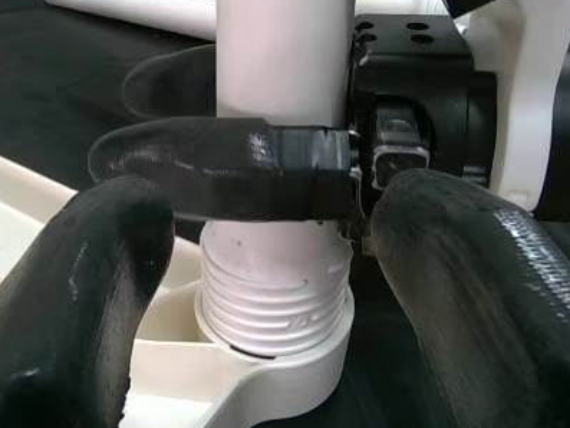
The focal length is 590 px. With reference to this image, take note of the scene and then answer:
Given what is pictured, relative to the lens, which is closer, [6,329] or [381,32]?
[6,329]

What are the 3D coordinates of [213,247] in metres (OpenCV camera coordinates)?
(-0.025, 0.011, 0.201)

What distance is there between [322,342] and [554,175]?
0.101 meters

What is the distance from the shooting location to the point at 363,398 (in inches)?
9.53

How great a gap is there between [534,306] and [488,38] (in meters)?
0.106

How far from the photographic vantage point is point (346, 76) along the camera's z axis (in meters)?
0.162

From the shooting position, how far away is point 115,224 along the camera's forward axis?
78 mm

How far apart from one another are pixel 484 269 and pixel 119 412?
47 millimetres

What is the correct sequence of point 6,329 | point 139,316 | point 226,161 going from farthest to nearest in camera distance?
point 226,161 → point 139,316 → point 6,329

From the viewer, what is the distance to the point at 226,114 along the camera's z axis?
0.165 m

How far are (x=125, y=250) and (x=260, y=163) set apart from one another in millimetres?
58

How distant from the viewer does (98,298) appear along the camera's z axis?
2.58 inches

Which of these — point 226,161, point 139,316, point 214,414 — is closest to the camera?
point 139,316

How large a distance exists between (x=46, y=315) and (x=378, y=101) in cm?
11.4

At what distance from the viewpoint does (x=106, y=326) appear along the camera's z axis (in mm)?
67

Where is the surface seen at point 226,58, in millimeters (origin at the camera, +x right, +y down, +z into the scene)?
(-16, -43, 157)

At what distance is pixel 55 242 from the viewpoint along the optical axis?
70 millimetres

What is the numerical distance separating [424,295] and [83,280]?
0.047m

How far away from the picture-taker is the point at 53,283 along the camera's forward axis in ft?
0.209

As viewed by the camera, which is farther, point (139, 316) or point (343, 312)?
point (343, 312)

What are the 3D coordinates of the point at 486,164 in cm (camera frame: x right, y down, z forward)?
(5.2, -1.3, 15.9)

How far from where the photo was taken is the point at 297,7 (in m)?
0.144

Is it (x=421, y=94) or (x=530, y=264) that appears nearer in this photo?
(x=530, y=264)
